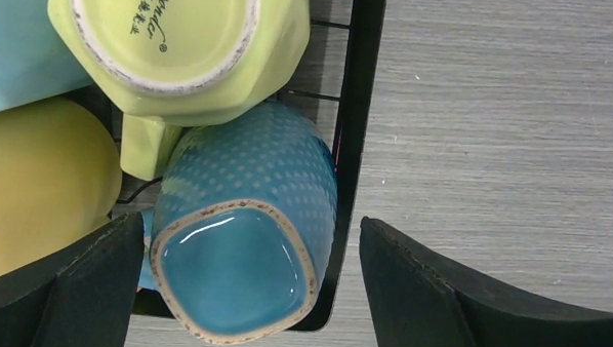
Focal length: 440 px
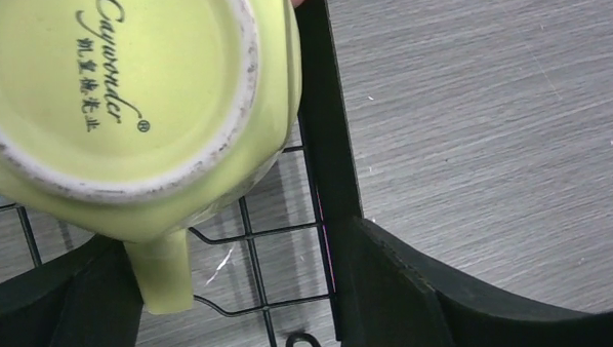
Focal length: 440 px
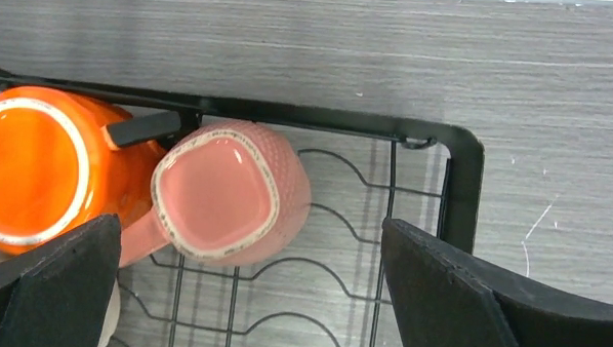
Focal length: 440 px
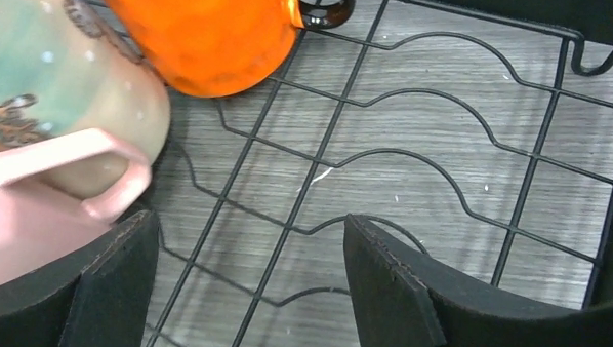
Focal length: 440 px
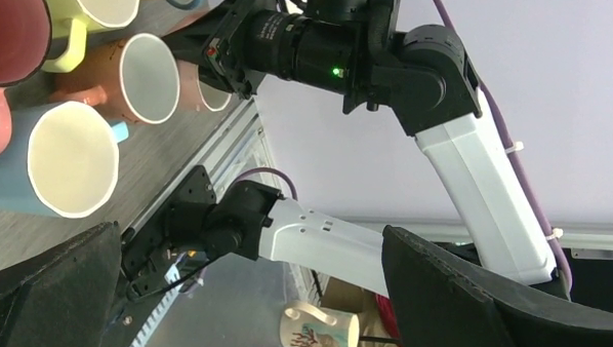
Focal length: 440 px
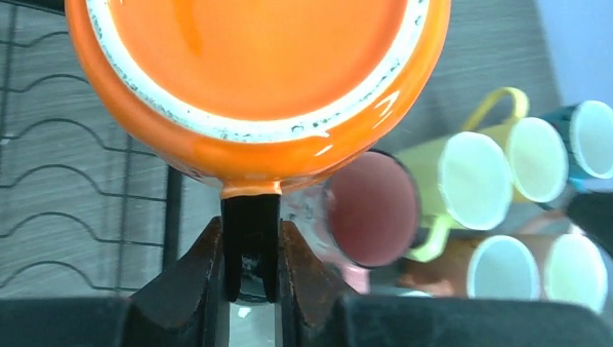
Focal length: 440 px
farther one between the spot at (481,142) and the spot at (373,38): The spot at (481,142).
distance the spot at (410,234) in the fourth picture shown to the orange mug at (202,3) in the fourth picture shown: 14 cm.
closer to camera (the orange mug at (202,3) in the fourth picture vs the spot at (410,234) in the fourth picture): The orange mug at (202,3) in the fourth picture.
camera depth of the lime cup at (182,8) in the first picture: 11 cm.
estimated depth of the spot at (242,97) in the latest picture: 9 cm.
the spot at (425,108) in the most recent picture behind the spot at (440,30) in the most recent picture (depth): 43 cm.
